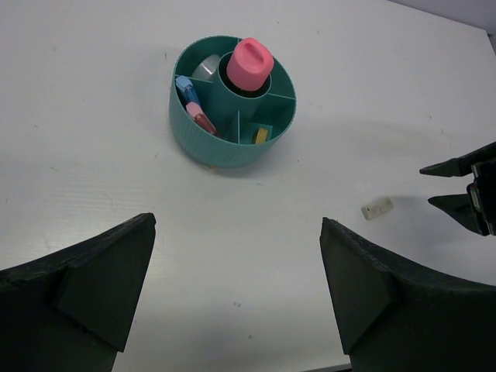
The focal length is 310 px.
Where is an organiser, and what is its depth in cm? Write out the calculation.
Location: (236, 115)
Opposite edges: (171, 94), (294, 111)
Apparent size = sqrt((294 - 171)**2 + (111 - 94)**2) = 124 px
Real size ~ 14.7 cm
Distance = focal length * real size / apparent size = 310 * 14.7 / 124 = 36.8 cm
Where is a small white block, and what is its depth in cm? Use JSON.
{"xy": [381, 205], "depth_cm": 47.1}
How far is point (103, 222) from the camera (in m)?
0.35
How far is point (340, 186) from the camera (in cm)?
47.1
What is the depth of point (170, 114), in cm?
36.3
